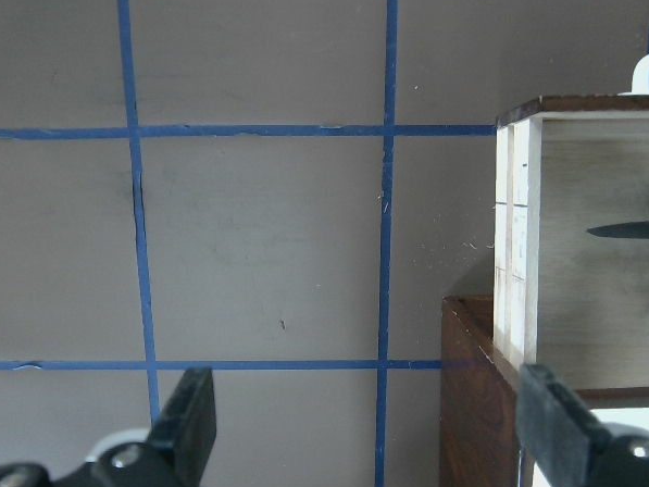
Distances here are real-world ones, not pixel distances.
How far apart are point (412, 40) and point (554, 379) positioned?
39.3 cm

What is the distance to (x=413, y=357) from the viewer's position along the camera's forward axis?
51.5 centimetres

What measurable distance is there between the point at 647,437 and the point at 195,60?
451mm

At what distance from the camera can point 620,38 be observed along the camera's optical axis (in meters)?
0.456

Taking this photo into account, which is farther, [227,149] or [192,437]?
[227,149]

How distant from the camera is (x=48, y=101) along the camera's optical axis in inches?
18.38

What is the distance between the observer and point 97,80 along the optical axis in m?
0.463

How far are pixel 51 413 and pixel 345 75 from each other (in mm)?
452

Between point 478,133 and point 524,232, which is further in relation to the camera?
point 478,133

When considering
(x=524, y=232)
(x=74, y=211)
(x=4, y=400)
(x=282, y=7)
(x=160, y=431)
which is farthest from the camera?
(x=4, y=400)

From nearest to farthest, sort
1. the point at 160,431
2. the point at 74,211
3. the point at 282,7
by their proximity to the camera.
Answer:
the point at 160,431 < the point at 282,7 < the point at 74,211

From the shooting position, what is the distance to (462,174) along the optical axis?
48.0 centimetres

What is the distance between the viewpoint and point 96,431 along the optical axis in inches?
20.94

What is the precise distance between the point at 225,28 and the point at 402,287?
0.291 m

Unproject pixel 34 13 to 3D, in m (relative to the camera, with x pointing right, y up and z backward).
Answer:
(-0.257, 0.204, -0.452)

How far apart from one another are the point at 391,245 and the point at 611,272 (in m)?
0.191

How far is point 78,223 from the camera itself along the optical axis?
0.489 meters

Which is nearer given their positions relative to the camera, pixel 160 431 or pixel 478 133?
pixel 160 431

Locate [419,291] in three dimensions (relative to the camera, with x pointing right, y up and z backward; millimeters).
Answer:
(94, -48, -502)

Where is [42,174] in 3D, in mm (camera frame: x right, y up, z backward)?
(-265, 65, -480)

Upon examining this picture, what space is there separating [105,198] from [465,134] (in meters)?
0.344

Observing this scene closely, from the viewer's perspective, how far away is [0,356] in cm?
51.6

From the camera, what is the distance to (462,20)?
0.453 meters
